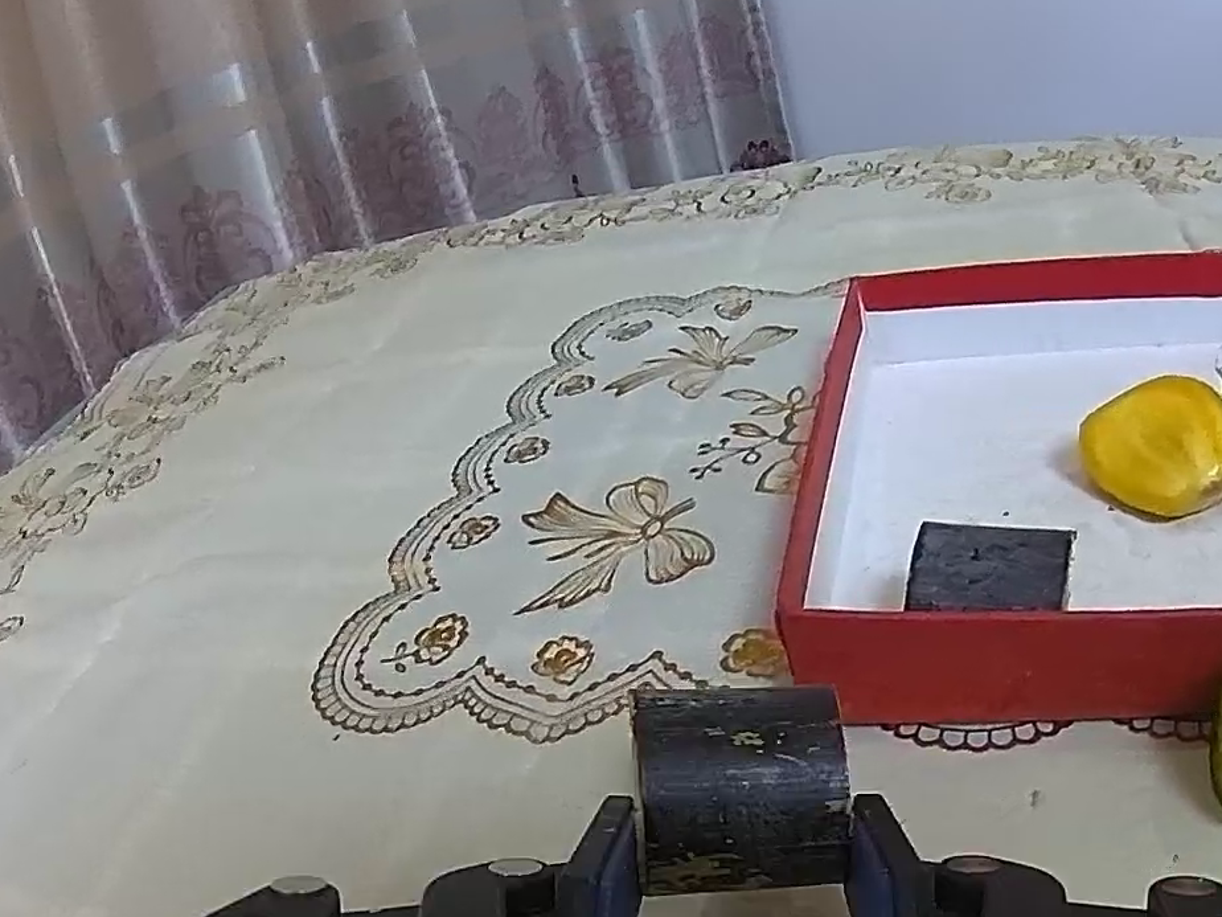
**Measure the dark block at (960, 565) to the red box at (901, 666), straight line. I need it in inches. Round it.**
Best guess: 1 inch.

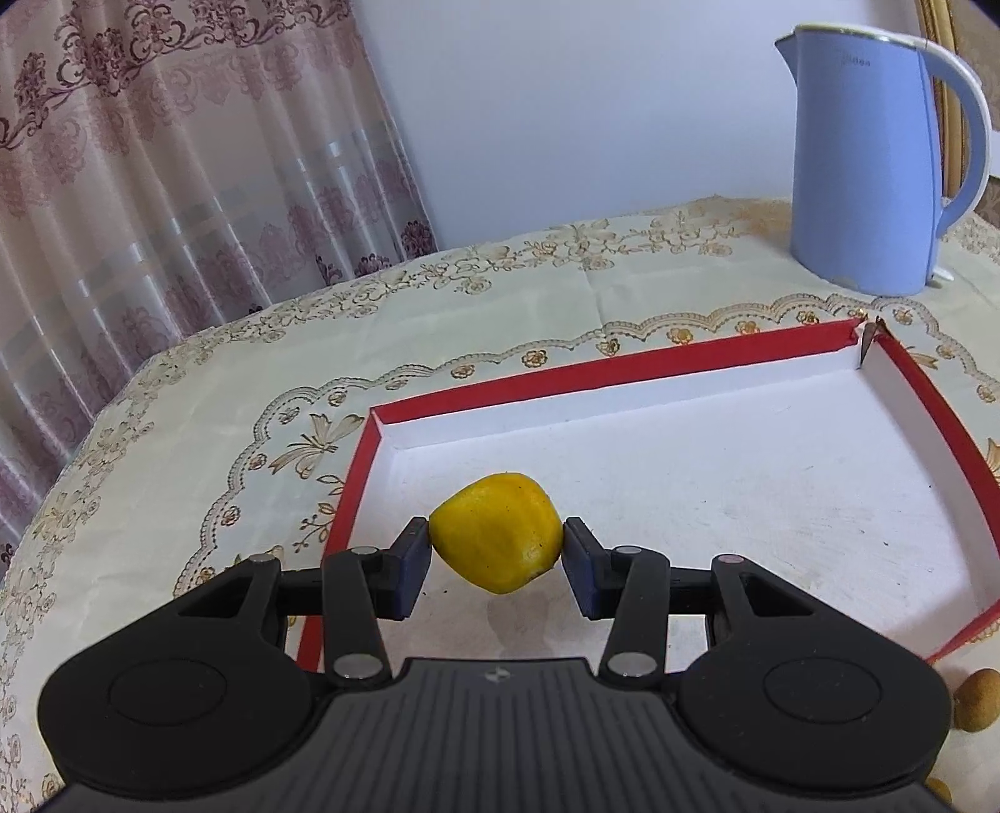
**Measure the blue kettle at (869, 216) to the round yellow fruit at (498, 531), straight line. I need it in inches. Round it.**
Best guess: 15 inches.

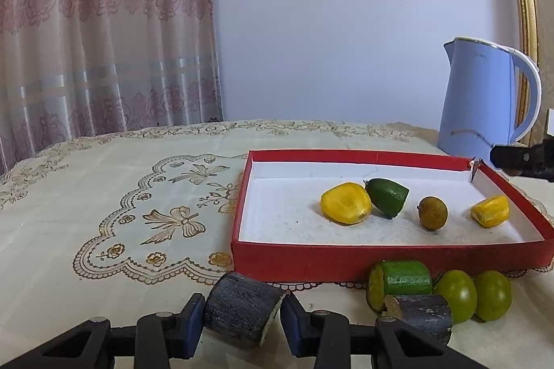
**Measure the dark sugarcane chunk at (241, 305) to the green fruit wedge at (406, 276), straight line. I need it in inches. Round it.**
Best guess: 4 inches.

